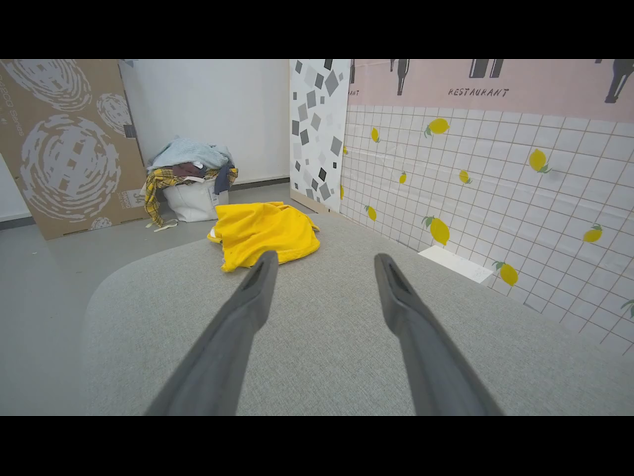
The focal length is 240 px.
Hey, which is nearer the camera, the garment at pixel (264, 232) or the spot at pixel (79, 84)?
the garment at pixel (264, 232)
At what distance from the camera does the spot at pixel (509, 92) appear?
0.641 meters
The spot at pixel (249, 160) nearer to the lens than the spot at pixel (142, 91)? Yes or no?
no
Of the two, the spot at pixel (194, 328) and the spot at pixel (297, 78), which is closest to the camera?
the spot at pixel (194, 328)
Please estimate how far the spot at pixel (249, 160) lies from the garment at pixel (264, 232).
1.640 meters
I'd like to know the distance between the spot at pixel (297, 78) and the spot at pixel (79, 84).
1.016 meters
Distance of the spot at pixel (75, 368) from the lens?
0.616 meters
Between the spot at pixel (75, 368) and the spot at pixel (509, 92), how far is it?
1.393 meters
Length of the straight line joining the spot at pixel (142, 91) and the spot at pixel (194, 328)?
1.638 meters
